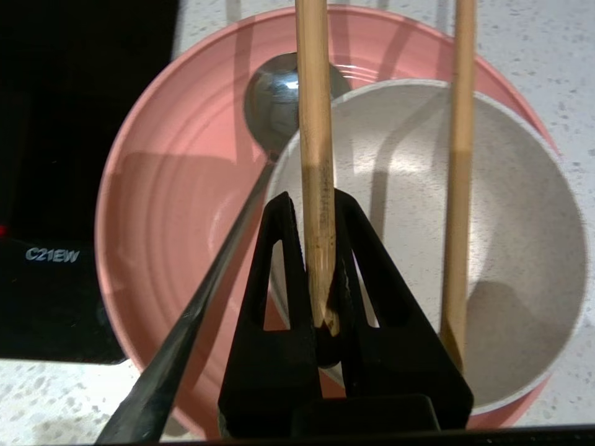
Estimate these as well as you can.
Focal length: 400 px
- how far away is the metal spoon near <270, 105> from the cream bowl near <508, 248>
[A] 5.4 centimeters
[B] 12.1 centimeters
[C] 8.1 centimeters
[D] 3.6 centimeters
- [B] 12.1 centimeters
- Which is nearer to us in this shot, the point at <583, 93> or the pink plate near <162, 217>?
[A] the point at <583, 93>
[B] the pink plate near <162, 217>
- [B] the pink plate near <162, 217>
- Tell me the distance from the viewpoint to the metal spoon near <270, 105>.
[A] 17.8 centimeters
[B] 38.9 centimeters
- [A] 17.8 centimeters
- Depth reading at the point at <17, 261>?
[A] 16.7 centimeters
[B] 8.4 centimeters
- [A] 16.7 centimeters
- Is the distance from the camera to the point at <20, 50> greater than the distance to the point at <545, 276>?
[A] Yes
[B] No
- [A] Yes
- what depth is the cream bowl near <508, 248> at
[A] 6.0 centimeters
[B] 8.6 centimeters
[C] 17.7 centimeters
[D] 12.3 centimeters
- [C] 17.7 centimeters
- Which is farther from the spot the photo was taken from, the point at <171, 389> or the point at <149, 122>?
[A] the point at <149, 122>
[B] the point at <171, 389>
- [A] the point at <149, 122>
